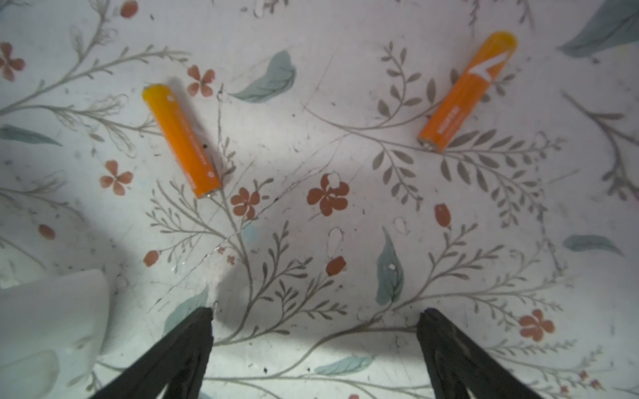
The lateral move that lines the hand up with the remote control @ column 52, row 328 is 9.3 centimeters left.
